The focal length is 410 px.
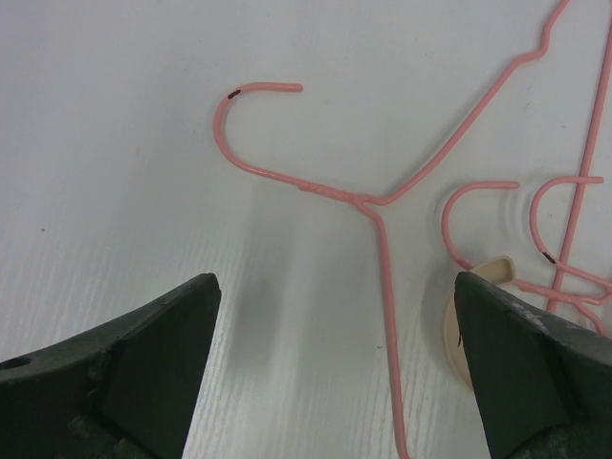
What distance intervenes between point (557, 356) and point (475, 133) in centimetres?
19.0

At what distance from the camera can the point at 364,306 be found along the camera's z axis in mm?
222

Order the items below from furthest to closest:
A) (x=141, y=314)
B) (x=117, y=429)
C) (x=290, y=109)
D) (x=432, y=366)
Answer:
(x=290, y=109), (x=432, y=366), (x=141, y=314), (x=117, y=429)

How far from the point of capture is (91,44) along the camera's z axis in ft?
0.792

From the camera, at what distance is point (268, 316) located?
0.723 ft

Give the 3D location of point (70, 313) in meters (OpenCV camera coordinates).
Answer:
(-0.119, 0.042, 0.218)

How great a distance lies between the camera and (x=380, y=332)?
22.0 cm

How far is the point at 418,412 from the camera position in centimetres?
21.5

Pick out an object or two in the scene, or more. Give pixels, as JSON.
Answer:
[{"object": "thin pink wire hanger", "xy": [383, 253]}]

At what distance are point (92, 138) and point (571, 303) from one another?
0.283 m

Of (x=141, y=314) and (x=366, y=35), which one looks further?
(x=366, y=35)

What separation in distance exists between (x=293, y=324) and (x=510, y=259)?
12.6 cm

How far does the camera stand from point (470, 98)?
24.3 cm

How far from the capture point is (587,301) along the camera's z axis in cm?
22.5

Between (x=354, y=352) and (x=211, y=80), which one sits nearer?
(x=354, y=352)

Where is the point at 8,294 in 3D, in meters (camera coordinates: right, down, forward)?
(-0.149, 0.032, 0.219)

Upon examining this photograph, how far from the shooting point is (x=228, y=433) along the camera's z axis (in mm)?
212

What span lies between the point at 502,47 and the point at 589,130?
75mm
